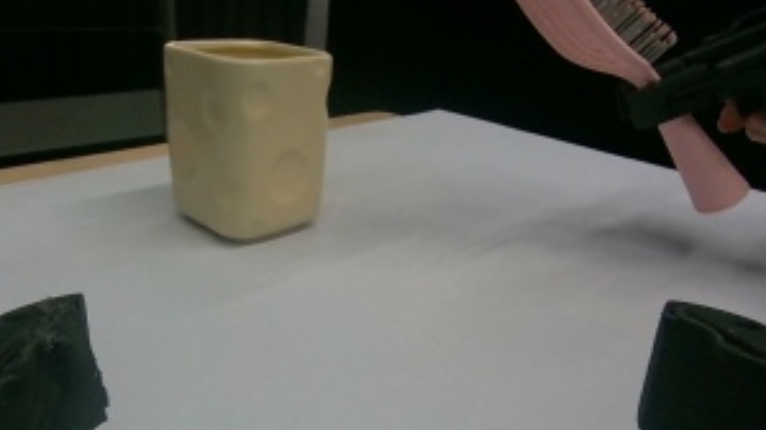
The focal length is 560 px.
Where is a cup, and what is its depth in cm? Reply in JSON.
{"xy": [244, 85], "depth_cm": 29.9}
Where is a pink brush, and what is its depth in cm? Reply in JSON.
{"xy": [600, 26], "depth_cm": 30.6}
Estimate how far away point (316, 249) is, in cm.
35.8
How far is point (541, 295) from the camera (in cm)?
32.5
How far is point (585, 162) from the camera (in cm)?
57.4
